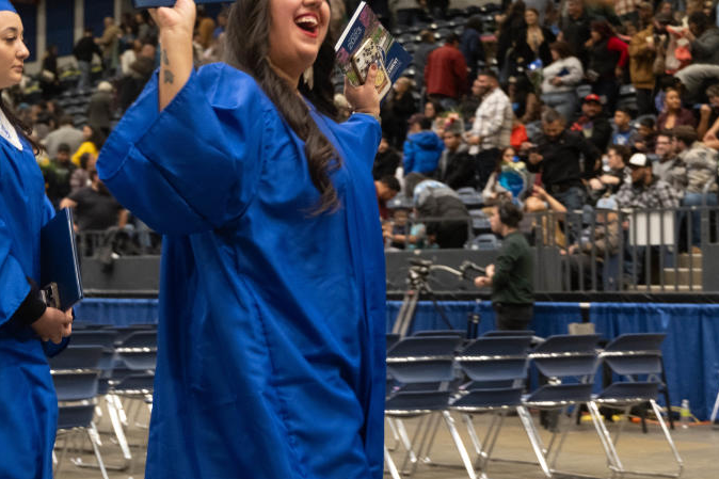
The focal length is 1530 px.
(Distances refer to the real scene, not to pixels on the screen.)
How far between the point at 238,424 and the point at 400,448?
906 centimetres

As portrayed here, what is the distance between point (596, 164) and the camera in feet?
54.3

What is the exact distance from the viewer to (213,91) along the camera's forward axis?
3.05 metres

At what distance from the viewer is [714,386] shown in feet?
44.4

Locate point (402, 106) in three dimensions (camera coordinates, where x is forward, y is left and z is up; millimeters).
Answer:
(20338, -577, 1782)

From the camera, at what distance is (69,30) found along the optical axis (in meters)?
36.8

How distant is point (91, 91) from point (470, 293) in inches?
686

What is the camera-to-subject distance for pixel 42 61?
110 ft

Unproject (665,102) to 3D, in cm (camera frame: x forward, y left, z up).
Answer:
(1686, -340, 152)

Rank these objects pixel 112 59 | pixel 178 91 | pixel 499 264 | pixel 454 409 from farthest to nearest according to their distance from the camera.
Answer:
1. pixel 112 59
2. pixel 499 264
3. pixel 454 409
4. pixel 178 91

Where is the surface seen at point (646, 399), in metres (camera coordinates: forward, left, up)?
(10.61, -1.99, -1.11)

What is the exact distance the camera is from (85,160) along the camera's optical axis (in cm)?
2183

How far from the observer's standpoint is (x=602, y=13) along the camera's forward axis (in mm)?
20155

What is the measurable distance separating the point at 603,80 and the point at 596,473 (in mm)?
9445

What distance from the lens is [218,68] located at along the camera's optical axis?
3.11m

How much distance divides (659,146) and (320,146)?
12179 mm

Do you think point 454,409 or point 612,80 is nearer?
point 454,409

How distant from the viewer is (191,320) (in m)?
3.14

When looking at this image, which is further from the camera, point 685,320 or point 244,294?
point 685,320

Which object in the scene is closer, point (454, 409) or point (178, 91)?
point (178, 91)

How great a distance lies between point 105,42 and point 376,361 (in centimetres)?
2760

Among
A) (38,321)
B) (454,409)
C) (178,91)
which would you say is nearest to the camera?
(178,91)

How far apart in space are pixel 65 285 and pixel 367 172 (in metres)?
1.48
